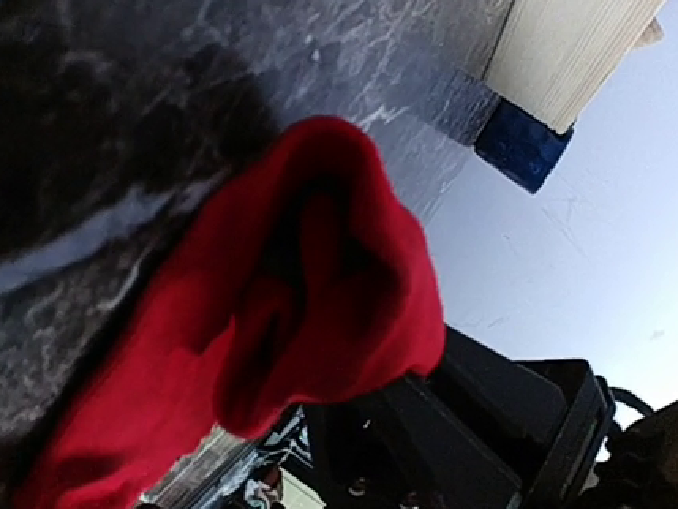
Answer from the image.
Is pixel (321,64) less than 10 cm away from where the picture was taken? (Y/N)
Y
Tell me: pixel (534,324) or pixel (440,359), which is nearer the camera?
Pixel (440,359)
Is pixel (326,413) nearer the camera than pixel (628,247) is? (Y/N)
Y
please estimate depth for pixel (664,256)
71.7 cm
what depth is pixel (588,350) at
75.8 cm
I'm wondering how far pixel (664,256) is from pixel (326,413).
75.7 cm
